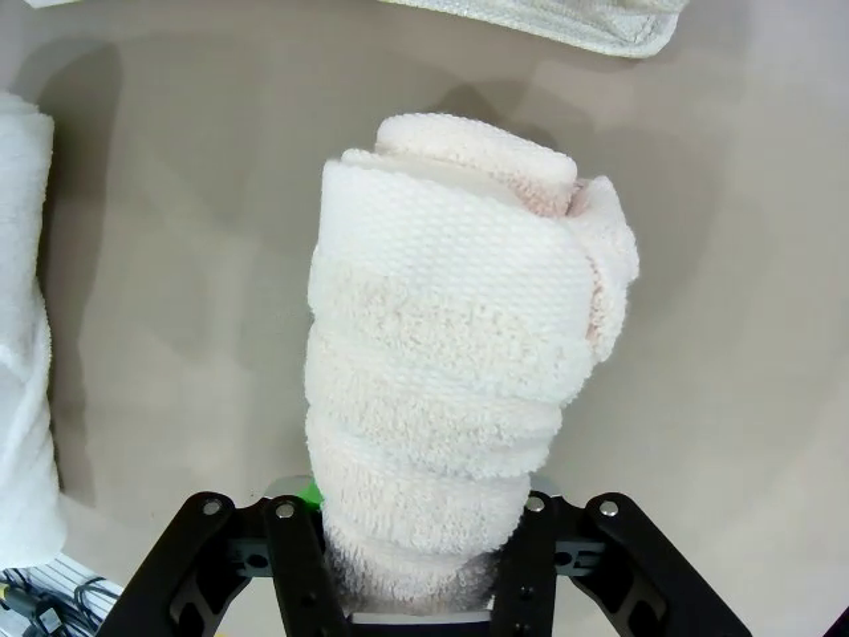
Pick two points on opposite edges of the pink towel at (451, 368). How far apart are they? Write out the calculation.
Real span ≈ 5.4 cm
Endpoints: (307, 350), (582, 386)
Apparent span = √((582 - 307)² + (386 - 350)²) = 277 px
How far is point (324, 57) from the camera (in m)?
0.14
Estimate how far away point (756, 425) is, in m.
0.16
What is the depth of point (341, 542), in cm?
9.6
